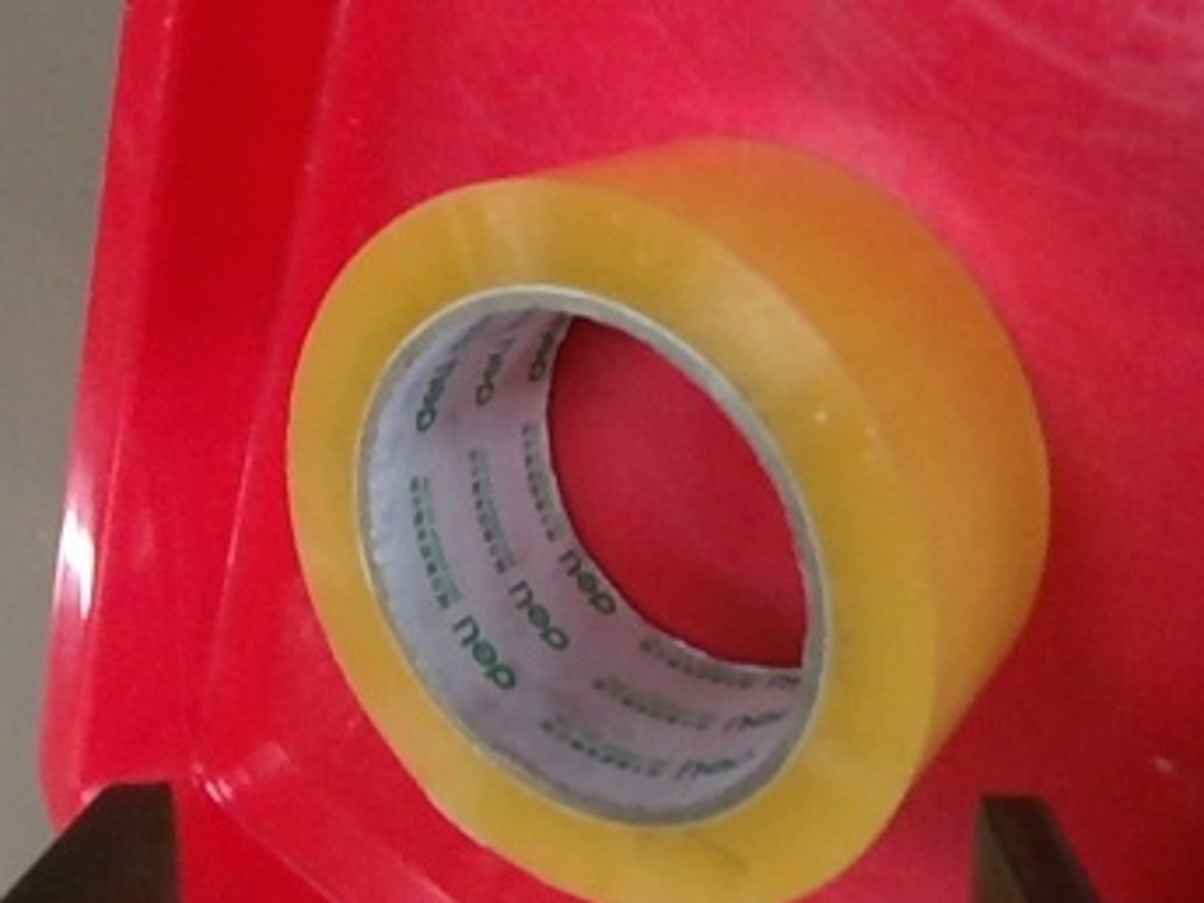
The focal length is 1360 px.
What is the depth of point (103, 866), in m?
0.131
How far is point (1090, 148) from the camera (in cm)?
18.9
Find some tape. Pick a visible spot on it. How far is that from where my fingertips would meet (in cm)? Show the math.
Where the fingertips would meet: at (587, 824), depth ≈ 16.4 cm
Tape: at (656, 778), depth ≈ 20.7 cm
Forward = object depth − fingertip depth = 20.7 − 16.4 = 4.3 cm
Right of the fingertips ≈ 0.8 cm
Down from the fingertips ≈ 0.9 cm
Straight-line distance = √(forward² + right² + down²) = √(4.3² + 0.8² + 0.9²) = 4.5 cm
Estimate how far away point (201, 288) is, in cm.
26.9
